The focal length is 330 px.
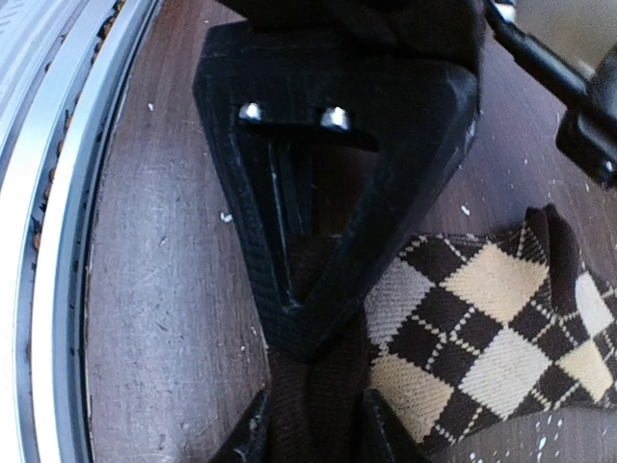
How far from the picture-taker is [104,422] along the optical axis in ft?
0.262

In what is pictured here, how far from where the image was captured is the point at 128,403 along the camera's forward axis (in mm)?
85

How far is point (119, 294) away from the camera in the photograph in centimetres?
9.7

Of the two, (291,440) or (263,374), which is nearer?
(291,440)

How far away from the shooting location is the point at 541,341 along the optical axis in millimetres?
112

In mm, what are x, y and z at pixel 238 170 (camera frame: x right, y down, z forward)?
(-18, -14, 78)

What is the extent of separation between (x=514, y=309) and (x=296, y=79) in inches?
4.70

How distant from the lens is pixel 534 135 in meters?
0.177

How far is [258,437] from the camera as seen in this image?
0.064 metres

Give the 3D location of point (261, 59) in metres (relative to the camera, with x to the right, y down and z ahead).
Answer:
(-0.011, -0.037, 0.065)

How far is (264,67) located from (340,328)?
2.60 inches

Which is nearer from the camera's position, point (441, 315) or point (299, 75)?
point (299, 75)

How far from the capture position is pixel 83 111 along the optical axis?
0.117 meters

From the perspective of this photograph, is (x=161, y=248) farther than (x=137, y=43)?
No

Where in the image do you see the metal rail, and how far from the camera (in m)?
(58,242), 0.097 m

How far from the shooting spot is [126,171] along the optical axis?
0.113m

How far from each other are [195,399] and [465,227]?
5.03 inches
